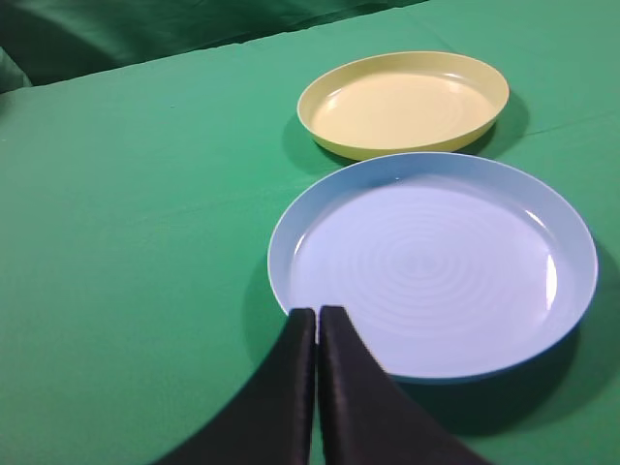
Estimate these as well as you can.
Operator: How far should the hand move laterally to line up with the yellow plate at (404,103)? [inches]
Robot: For the yellow plate at (404,103): 3.6 inches right.
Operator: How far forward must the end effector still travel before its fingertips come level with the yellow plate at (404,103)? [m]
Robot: Approx. 0.399 metres.
